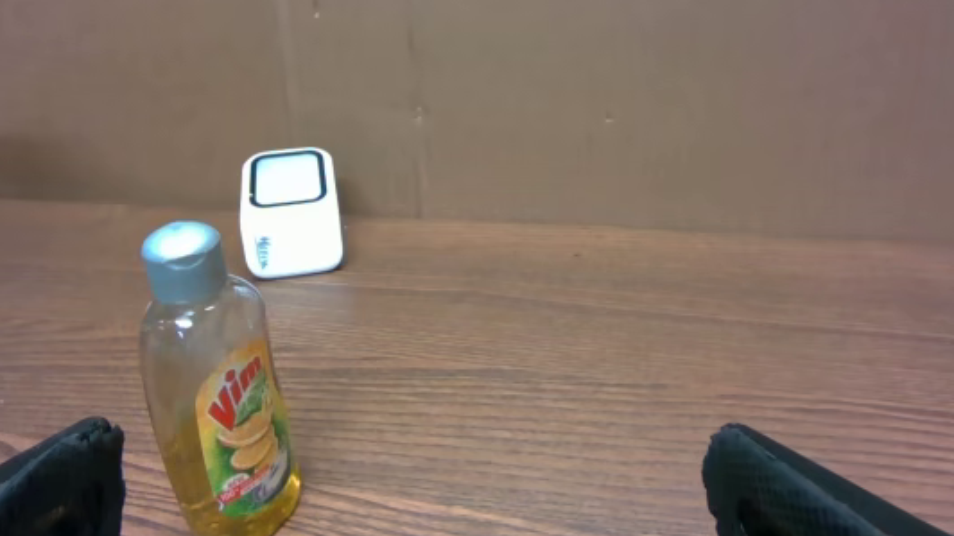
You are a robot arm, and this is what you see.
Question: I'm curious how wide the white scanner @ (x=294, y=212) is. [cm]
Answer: 9.0 centimeters

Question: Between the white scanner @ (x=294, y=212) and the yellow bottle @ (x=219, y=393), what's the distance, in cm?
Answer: 29.4 centimeters

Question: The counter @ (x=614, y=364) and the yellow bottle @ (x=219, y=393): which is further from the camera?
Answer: the counter

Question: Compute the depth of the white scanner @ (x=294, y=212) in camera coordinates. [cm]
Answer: 52.8 centimeters

